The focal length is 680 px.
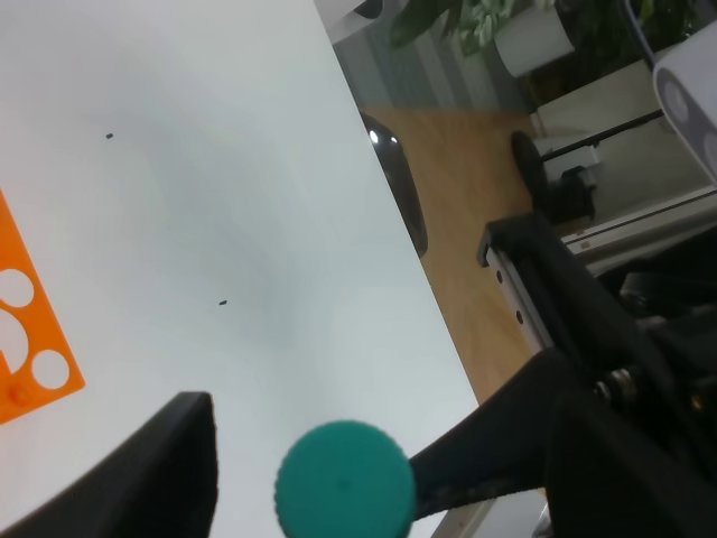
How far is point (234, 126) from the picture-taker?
582mm

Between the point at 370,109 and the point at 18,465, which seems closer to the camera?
the point at 18,465

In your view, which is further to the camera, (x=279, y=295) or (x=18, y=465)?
(x=279, y=295)

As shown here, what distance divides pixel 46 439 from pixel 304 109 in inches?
15.98

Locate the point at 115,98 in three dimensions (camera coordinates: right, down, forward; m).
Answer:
(-0.172, -0.119, 0.491)

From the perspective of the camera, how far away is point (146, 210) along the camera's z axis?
18.91 inches

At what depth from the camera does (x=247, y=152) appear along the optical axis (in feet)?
1.918

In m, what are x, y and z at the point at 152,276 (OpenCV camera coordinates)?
(-0.139, 0.008, 0.467)

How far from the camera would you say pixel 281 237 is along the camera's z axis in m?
0.586

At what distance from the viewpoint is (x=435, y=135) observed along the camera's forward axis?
338.3 centimetres

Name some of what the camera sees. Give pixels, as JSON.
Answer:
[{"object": "teal cap", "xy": [345, 484]}]

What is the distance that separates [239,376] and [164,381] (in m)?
0.065

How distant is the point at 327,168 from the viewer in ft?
2.213

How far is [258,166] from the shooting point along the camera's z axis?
0.590m

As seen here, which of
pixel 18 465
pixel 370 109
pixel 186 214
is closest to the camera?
pixel 18 465

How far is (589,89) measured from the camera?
4584 millimetres

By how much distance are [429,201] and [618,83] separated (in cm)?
212.6

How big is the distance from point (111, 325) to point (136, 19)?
0.819 feet
